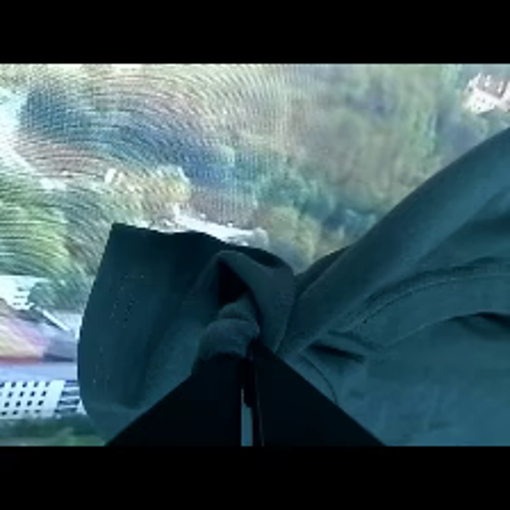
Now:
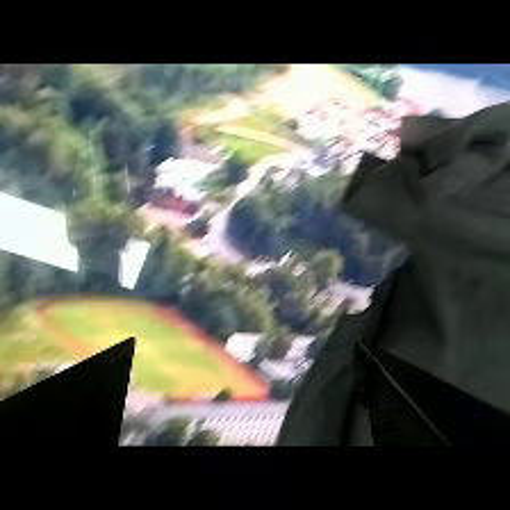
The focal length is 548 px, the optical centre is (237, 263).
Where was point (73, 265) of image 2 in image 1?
out of view
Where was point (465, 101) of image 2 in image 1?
out of view
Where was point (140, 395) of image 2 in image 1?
out of view
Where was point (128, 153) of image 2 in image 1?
out of view
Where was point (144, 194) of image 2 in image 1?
out of view
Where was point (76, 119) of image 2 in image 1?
out of view
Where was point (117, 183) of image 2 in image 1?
out of view
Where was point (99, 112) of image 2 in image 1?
out of view
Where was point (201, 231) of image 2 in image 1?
out of view
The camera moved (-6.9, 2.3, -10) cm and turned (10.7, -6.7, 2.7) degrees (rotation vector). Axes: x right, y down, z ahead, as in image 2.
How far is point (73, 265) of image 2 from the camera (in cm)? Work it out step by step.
In image 1: out of view, so can't triangulate
Estimated depth: about 32.7 cm
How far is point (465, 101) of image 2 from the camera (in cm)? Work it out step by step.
In image 1: out of view, so can't triangulate
Estimated depth: about 34.7 cm
